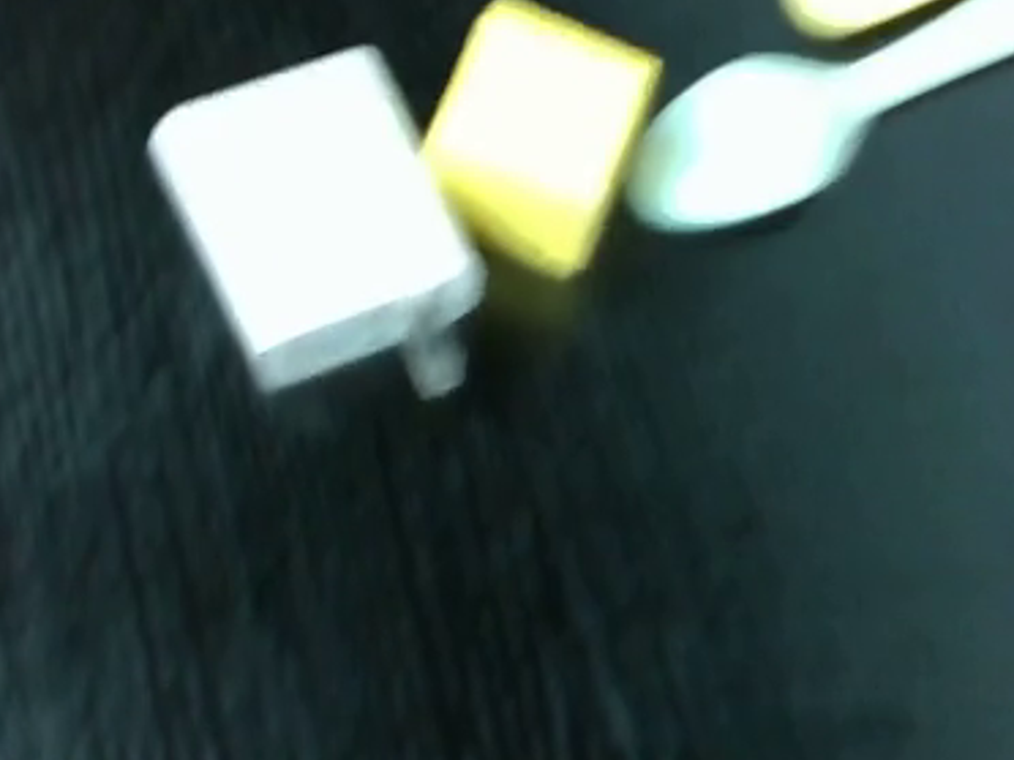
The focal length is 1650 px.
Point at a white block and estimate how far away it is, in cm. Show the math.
Pixel: (333, 251)
Edges: (255, 83), (380, 349)
Span in pixels = sqrt((380 - 255)^2 + (349 - 83)^2) = 294 px
Real span ≈ 5.9 cm
Distance from the camera = focal length * real span / span in pixels = 1650 * 5.9 / 294 = 33.1 cm
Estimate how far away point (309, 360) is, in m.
0.339
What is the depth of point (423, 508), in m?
0.344
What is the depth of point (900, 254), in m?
0.377
